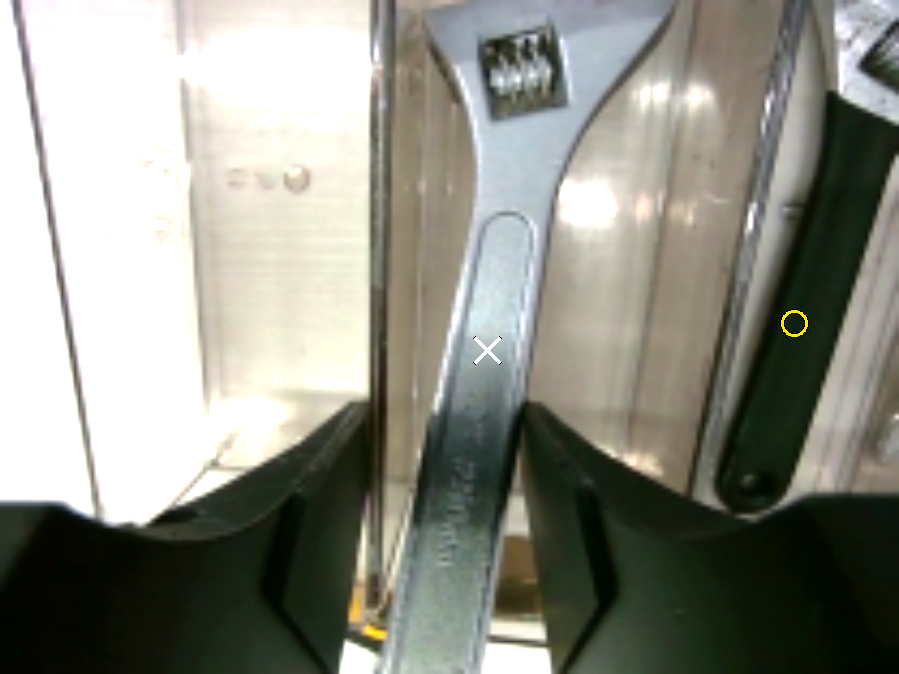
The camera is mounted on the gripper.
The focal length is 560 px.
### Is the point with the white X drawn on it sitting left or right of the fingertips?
Confirmed: right.

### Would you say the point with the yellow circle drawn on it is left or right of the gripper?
For the point with the yellow circle drawn on it, it's right.

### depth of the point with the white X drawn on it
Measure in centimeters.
The camera is 13.3 cm from the point with the white X drawn on it.

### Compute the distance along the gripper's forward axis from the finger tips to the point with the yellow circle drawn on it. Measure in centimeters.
3.5 cm more.

